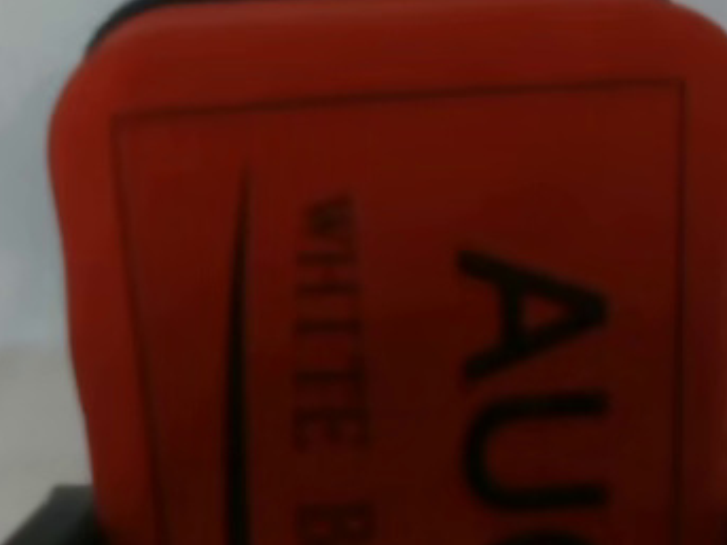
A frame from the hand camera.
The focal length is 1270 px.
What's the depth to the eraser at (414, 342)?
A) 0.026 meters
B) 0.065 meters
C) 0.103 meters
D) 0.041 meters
C
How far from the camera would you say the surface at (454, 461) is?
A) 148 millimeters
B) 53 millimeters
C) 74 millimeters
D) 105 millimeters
D
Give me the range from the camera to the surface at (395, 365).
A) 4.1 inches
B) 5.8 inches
A
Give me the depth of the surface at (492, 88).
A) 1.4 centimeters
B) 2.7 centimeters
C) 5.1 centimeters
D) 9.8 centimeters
D
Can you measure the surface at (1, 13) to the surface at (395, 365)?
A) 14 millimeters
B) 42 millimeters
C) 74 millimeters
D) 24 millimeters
C
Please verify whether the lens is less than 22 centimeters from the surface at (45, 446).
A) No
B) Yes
B
